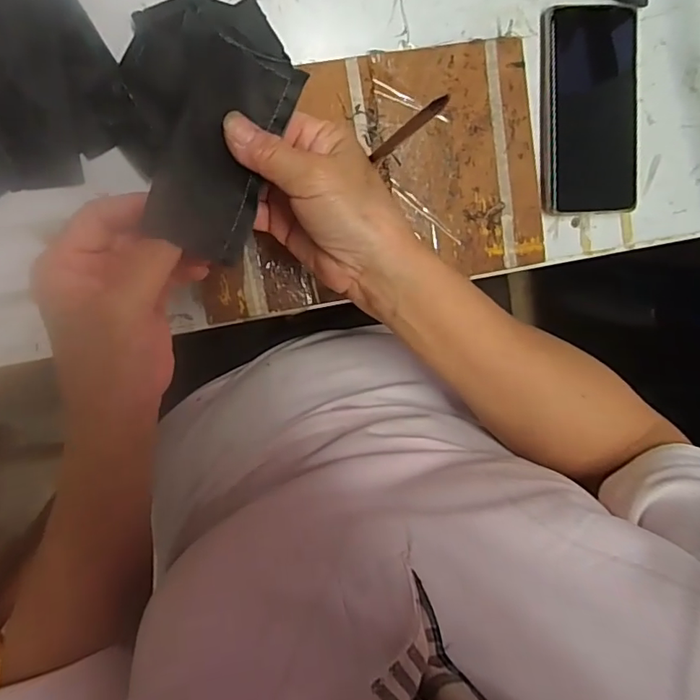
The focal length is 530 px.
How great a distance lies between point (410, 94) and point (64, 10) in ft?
0.827

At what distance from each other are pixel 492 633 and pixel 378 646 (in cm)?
4.4

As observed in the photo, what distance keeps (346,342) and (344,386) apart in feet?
0.174

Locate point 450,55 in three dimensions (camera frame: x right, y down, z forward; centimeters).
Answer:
(7.6, -22.4, 38.1)

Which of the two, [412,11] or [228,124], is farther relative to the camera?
[412,11]

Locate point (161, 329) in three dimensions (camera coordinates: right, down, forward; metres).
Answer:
(-0.094, -0.011, 0.260)

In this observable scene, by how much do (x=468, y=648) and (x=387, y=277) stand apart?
15.8cm

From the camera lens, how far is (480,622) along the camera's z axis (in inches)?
9.01

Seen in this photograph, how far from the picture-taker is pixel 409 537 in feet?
0.850

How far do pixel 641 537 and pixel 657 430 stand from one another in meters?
0.103

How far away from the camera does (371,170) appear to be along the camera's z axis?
0.865 feet

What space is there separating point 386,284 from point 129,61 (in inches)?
9.74

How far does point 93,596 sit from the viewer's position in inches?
11.83

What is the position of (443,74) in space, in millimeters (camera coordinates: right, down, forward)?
(71, -210, 384)

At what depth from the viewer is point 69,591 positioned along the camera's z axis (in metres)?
0.296

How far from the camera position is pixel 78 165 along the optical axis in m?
0.359

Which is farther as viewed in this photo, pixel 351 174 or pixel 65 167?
pixel 65 167

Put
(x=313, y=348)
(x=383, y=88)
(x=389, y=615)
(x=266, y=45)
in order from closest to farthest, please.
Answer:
(x=389, y=615) → (x=266, y=45) → (x=383, y=88) → (x=313, y=348)

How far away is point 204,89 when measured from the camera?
24.2 centimetres

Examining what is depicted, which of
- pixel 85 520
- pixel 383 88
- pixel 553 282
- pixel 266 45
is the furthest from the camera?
pixel 553 282

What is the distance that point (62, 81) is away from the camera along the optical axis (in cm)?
33.6

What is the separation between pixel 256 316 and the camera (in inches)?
15.74

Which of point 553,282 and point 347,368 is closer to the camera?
point 347,368
